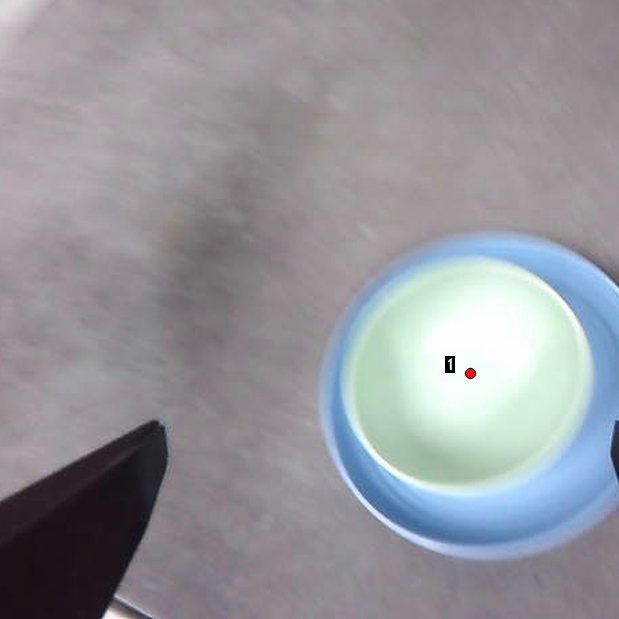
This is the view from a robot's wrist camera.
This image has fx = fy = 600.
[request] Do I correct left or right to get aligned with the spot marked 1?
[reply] right
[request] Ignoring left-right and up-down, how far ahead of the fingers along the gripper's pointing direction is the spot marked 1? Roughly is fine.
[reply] about 25 cm
